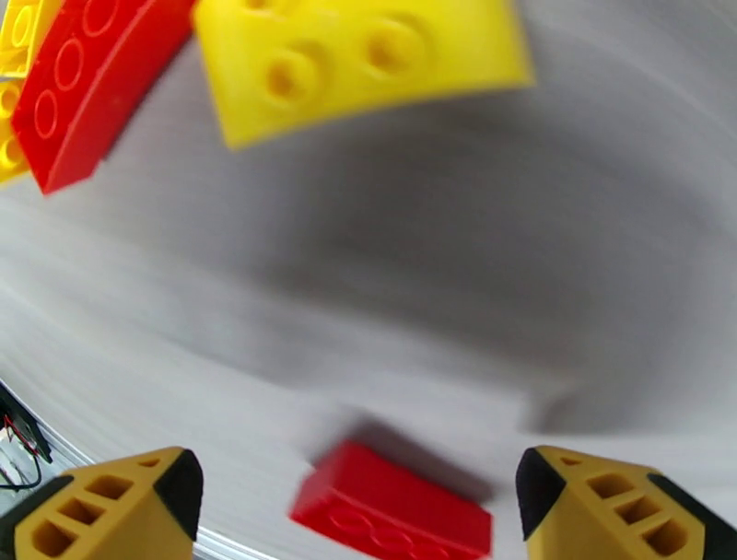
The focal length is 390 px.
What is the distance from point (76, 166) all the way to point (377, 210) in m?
0.08

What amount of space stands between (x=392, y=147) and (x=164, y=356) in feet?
0.33

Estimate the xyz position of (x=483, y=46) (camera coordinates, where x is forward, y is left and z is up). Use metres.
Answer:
(0.046, -0.017, 0.034)

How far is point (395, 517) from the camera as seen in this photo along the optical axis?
9.7 cm

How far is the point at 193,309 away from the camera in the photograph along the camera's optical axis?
0.10 metres

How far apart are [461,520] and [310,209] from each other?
0.11m

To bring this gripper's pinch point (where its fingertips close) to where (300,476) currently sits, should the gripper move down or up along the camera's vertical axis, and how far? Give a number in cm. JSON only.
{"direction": "down", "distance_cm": 2.3}

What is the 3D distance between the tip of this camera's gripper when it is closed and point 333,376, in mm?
29

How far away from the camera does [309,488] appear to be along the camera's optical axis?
0.368 feet

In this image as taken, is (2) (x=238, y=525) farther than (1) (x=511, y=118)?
Yes

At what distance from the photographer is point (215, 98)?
61 mm

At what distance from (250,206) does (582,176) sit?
73 mm

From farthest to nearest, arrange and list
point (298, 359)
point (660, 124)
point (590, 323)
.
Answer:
point (298, 359) → point (590, 323) → point (660, 124)

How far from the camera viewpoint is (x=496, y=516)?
0.396 ft

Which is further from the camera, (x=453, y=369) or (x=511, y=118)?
(x=453, y=369)

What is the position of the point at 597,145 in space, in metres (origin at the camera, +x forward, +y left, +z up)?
(0.063, -0.046, 0.028)

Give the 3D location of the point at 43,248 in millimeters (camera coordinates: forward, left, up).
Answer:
(112, 129, 14)

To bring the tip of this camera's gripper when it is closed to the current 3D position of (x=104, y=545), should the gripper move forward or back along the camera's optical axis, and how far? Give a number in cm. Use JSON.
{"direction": "back", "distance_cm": 4.7}

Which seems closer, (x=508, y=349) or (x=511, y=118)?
(x=511, y=118)

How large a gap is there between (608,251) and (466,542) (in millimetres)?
96

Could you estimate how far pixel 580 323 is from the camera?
81mm

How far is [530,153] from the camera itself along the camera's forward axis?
2.65 inches

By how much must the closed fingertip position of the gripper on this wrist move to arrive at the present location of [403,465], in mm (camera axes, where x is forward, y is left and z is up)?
(25, -10, -9)

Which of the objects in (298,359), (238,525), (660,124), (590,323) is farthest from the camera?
(238,525)

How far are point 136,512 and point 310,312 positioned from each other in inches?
2.52

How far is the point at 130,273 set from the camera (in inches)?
4.08

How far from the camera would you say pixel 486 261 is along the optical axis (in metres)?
0.08
